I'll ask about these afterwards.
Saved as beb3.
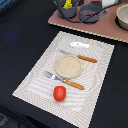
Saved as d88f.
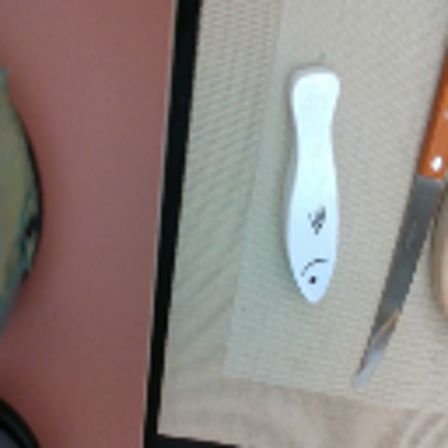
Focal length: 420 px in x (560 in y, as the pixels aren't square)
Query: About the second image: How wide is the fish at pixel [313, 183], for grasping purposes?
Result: 28 mm
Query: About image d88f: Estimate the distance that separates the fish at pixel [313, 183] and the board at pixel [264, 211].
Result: 35 mm
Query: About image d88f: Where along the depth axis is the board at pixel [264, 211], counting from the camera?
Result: 278 mm
